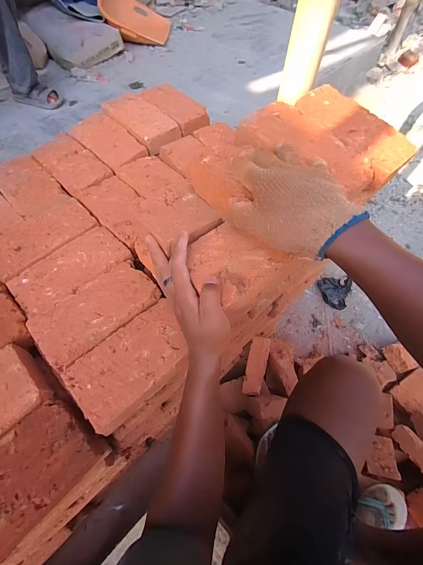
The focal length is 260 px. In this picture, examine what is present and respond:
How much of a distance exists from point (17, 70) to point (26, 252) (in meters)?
1.15

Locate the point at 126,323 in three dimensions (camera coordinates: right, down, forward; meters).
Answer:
(-0.131, 0.063, 0.409)

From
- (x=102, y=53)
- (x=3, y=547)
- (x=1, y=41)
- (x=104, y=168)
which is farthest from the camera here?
(x=102, y=53)

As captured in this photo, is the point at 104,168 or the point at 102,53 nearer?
the point at 104,168

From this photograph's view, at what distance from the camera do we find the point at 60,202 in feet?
1.81

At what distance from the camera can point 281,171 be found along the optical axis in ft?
0.94

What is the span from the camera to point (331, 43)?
162.5 centimetres

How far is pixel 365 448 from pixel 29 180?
85.6 cm

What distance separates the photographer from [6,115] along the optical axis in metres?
1.19

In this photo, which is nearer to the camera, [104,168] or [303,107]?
[303,107]

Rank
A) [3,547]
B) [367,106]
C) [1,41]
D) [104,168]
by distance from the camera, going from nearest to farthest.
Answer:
[3,547]
[104,168]
[1,41]
[367,106]

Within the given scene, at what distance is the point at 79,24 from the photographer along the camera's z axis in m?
1.39

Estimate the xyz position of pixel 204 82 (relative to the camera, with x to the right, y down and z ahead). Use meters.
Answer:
(-0.035, -1.040, 1.377)

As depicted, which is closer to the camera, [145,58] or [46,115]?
[46,115]

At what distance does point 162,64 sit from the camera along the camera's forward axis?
145.4 centimetres

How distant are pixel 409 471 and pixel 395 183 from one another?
56.18 inches

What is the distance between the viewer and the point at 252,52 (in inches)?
58.06

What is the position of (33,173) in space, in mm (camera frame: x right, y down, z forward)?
(-397, -243, 587)

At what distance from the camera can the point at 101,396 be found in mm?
345

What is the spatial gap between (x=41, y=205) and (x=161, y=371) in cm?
43.5

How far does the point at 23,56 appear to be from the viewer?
1084 mm

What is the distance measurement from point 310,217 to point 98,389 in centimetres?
33.3

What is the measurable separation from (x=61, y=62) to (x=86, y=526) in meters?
1.99
